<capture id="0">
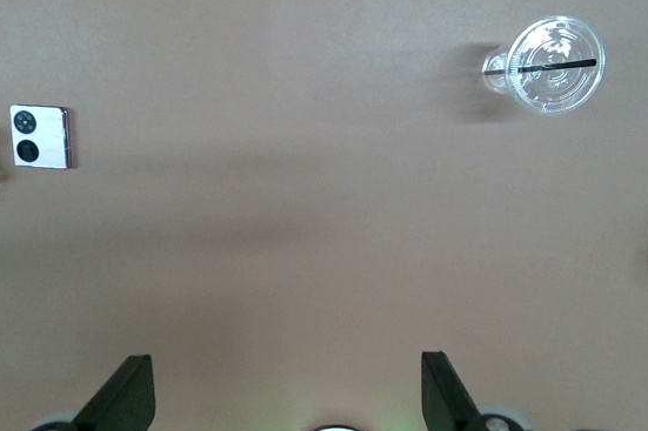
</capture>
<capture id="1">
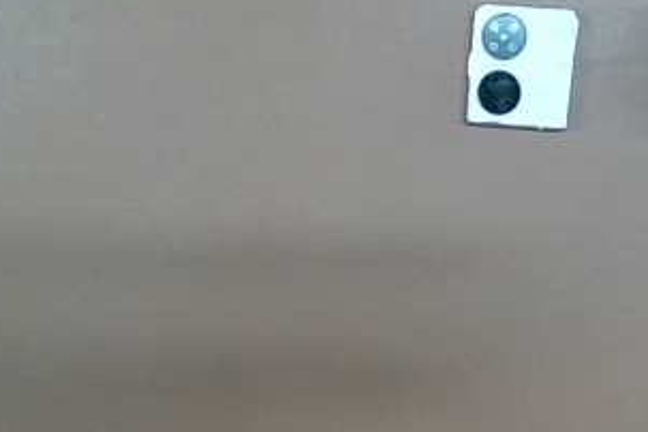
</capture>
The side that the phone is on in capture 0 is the left.
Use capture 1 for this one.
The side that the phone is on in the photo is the right.
